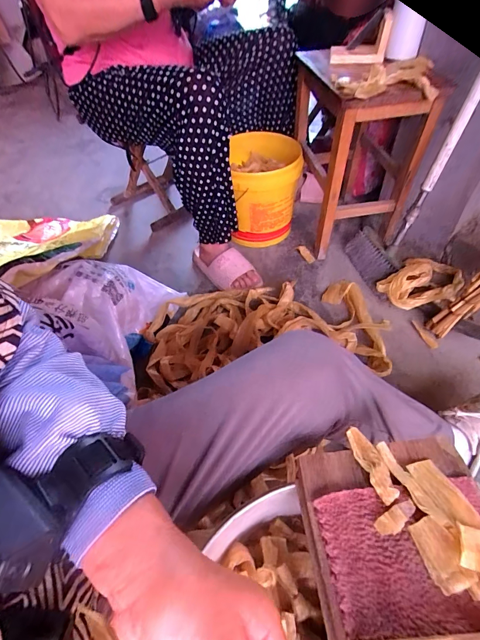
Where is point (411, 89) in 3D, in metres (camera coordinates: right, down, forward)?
(0.332, -0.444, 0.640)

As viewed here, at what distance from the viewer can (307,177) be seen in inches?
45.02

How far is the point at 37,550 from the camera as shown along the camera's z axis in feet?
0.564

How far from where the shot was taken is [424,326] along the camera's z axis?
78.5cm

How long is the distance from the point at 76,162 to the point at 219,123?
37.57 inches

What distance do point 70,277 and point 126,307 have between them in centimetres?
12.1

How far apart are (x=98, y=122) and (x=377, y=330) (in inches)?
33.45

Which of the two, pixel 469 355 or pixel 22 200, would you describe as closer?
pixel 469 355

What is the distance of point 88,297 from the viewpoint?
2.110 feet

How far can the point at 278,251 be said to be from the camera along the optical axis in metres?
1.020

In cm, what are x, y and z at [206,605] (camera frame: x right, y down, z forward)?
(-1.7, 14.6, 17.0)

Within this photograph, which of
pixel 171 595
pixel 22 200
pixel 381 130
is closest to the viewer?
pixel 171 595

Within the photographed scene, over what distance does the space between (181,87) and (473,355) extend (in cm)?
82.9

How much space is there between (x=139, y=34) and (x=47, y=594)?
2.966 feet

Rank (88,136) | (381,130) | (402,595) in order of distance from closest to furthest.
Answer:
1. (402,595)
2. (381,130)
3. (88,136)

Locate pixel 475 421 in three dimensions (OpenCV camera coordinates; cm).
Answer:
(37.9, 16.4, 53.4)

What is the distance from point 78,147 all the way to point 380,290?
1455 millimetres

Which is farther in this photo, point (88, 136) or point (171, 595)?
point (88, 136)

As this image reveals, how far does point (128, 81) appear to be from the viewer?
2.283 feet

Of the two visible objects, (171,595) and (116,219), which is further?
(116,219)

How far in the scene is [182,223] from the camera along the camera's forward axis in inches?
41.54

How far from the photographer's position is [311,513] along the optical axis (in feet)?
0.974

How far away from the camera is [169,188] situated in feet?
4.084
